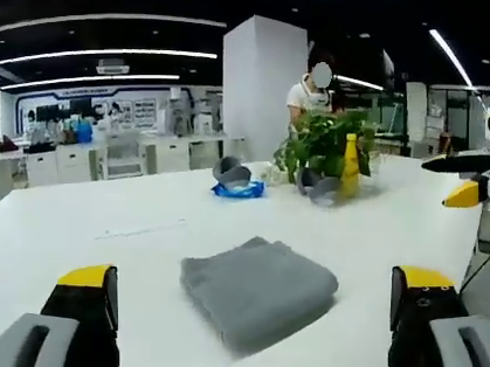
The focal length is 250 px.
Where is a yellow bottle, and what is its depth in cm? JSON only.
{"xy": [349, 188], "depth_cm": 77.5}
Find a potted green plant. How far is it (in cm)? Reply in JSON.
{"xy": [315, 146], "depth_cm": 82.3}
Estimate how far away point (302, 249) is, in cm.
47.3
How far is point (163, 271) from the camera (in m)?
0.374
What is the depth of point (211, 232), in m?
0.548
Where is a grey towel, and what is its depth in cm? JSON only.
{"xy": [257, 290], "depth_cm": 30.2}
